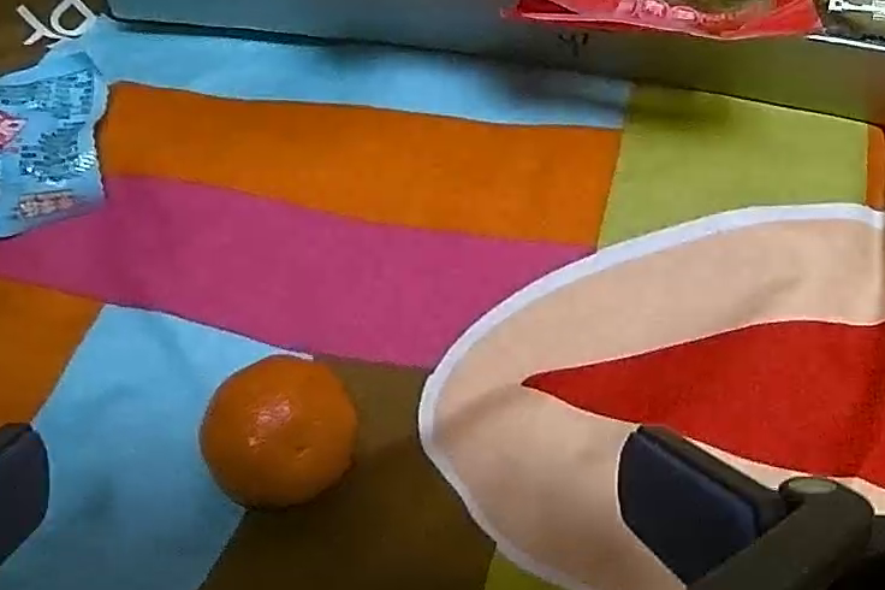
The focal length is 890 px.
<question>For grasp planning: is the width of the small orange near (280,430) less than 2 inches? (yes/no)</question>
<answer>yes</answer>
<question>In which direction, left or right, would the small orange near (280,430) need to slide to be horizontally centred in this wrist-camera image?</question>
<answer>right</answer>
